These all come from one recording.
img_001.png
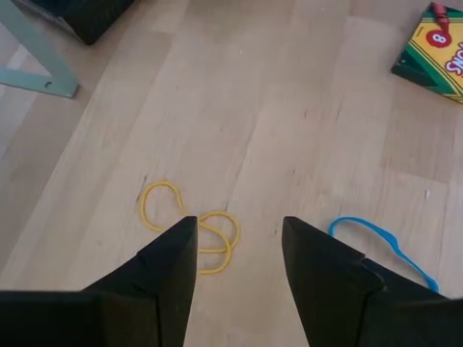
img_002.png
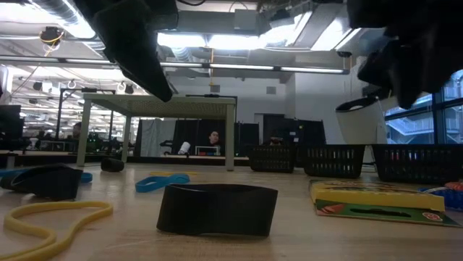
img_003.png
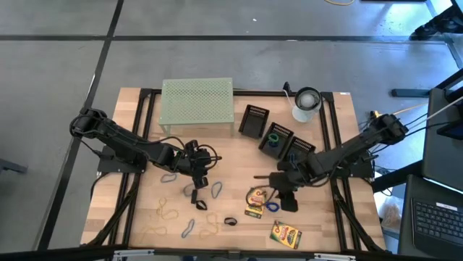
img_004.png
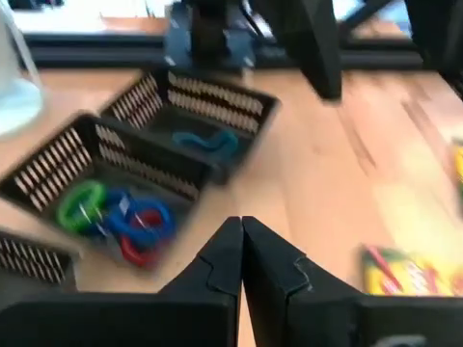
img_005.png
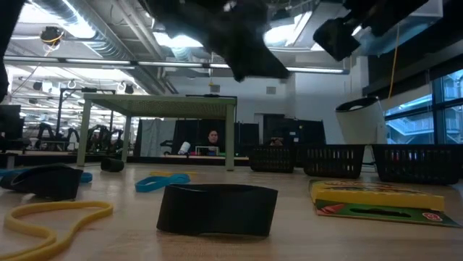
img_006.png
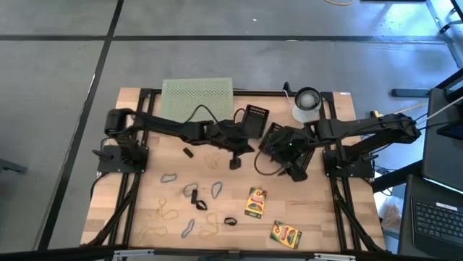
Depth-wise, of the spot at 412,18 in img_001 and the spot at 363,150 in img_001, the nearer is the spot at 363,150 in img_001.
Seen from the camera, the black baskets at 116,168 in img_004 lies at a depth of 320 mm.
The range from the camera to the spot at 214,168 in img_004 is 265 mm.
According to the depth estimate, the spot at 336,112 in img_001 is 246 mm from the camera.
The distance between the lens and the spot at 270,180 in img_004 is 332 mm.
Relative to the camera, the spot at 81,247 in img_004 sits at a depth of 265 mm.
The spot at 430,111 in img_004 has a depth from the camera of 431 mm.
